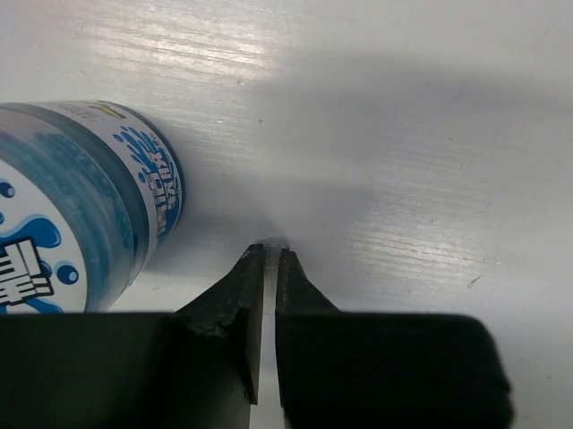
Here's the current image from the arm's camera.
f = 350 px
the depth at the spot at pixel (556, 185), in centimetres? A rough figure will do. 14 cm.
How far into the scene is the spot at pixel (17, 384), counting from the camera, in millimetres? 30 mm.
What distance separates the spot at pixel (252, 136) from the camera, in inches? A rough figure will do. 5 in.
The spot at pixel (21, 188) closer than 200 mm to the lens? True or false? True.
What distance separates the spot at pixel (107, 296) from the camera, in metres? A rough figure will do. 0.09 m.
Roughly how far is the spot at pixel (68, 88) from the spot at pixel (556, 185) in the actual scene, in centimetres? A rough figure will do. 19 cm.
